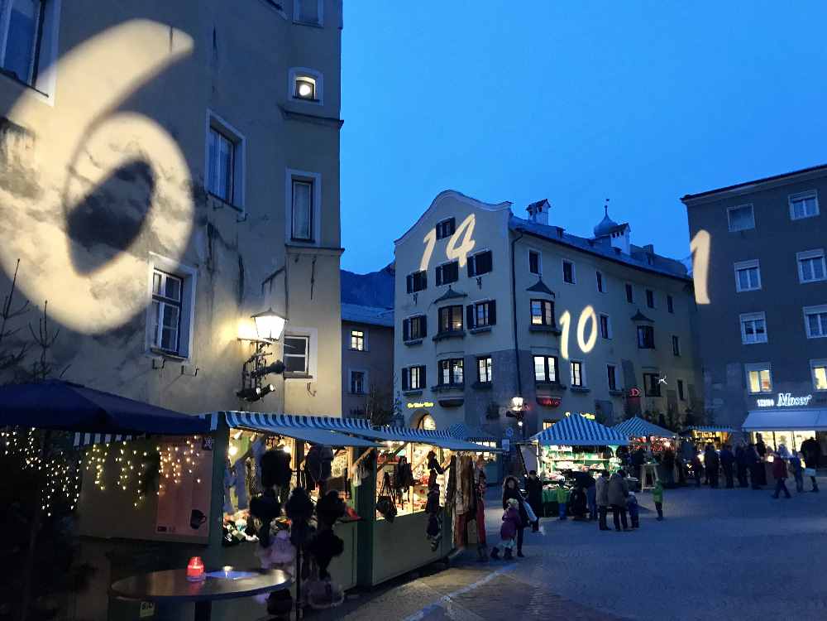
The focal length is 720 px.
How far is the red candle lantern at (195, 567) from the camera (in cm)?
655.9
